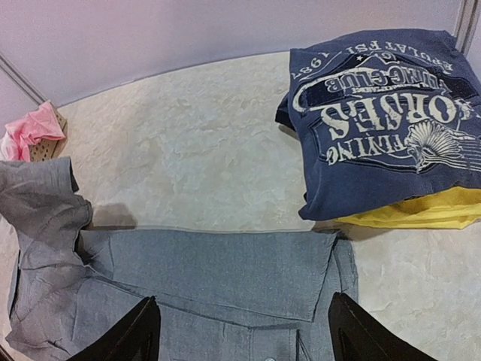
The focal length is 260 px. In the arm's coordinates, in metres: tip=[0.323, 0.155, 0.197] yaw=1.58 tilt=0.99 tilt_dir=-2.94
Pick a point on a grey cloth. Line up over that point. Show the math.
Grey cloth: at (241, 296)
Spot straight below the gripper: (291, 311)
Error right in the image ≈ -0.055 m
Error up in the image ≈ 0.021 m
Image right, in the arm's axes = (cos(yaw), sin(yaw)) = (cos(1.58), sin(1.58)) = (-0.009, 1.000)
Image up, in the arm's axes = (-sin(yaw), cos(yaw)) = (-1.000, -0.009)
Move = error right · image right + error up · image up = -0.055 · (-0.009, 1.000) + 0.021 · (-1.000, -0.009) = (-0.021, -0.055) m
Target = tip + move = (0.323, 0.155) + (-0.021, -0.055) = (0.302, 0.100) m
Distance to move = √((-0.021)² + (-0.055)²) = 0.059 m
Lined up already (within 0.02 m)? 0.059 ≥ 0.02, so no
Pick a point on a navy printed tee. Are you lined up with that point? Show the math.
Navy printed tee: at (381, 105)
Spot straight below the gripper: (291, 311)
Error right in the image ≈ 0.122 m
Error up in the image ≈ 0.172 m
Image right, in the arm's axes = (cos(yaw), sin(yaw)) = (cos(1.58), sin(1.58)) = (-0.009, 1.000)
Image up, in the arm's axes = (-sin(yaw), cos(yaw)) = (-1.000, -0.009)
Move = error right · image right + error up · image up = 0.122 · (-0.009, 1.000) + 0.172 · (-1.000, -0.009) = (-0.173, 0.120) m
Target = tip + move = (0.323, 0.155) + (-0.173, 0.120) = (0.150, 0.275) m
Distance to move = √((-0.173)² + 0.120²) = 0.211 m
Lined up (within 0.02 m)? 0.211 ≥ 0.02, so no
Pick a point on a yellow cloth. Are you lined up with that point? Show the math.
Yellow cloth: at (455, 207)
Spot straight below the gripper: (291, 311)
Error right in the image ≈ 0.211 m
Error up in the image ≈ 0.082 m
Image right, in the arm's axes = (cos(yaw), sin(yaw)) = (cos(1.58), sin(1.58)) = (-0.009, 1.000)
Image up, in the arm's axes = (-sin(yaw), cos(yaw)) = (-1.000, -0.009)
Move = error right · image right + error up · image up = 0.211 · (-0.009, 1.000) + 0.082 · (-1.000, -0.009) = (-0.084, 0.210) m
Target = tip + move = (0.323, 0.155) + (-0.084, 0.210) = (0.239, 0.365) m
Distance to move = √((-0.084)² + 0.210²) = 0.226 m
Lined up (within 0.02 m)? 0.226 ≥ 0.02, so no
